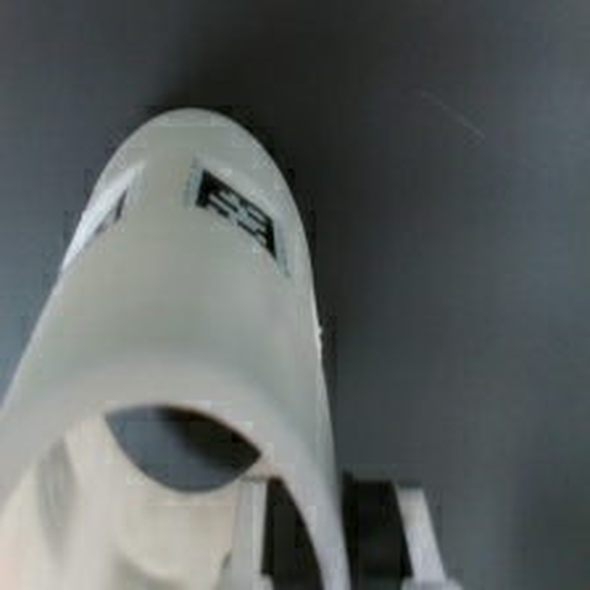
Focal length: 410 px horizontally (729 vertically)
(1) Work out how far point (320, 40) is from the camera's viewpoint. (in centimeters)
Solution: The depth is 15.1 centimeters.
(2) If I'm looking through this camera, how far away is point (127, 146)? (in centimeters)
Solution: Depth: 15.3 centimeters.
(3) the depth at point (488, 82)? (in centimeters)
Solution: 15.2 centimeters.
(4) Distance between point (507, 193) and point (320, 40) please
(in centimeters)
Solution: Best guess: 7.8 centimeters.
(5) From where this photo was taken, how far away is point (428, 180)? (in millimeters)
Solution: Somewhere near 158 millimeters.
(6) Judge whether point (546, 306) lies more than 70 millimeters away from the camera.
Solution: Yes
